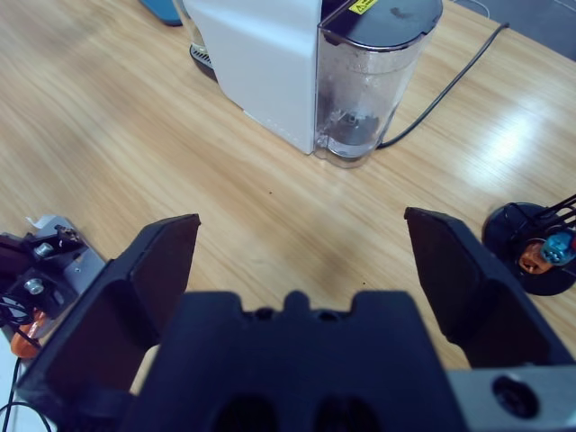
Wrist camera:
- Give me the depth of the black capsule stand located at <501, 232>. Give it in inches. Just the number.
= 12.1
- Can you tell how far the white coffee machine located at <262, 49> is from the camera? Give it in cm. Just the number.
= 26.3
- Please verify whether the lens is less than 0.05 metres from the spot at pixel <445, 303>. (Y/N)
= N
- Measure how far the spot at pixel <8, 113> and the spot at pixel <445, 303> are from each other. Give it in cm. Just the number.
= 64.5
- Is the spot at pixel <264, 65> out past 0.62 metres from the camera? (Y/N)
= N
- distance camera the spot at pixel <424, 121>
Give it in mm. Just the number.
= 377
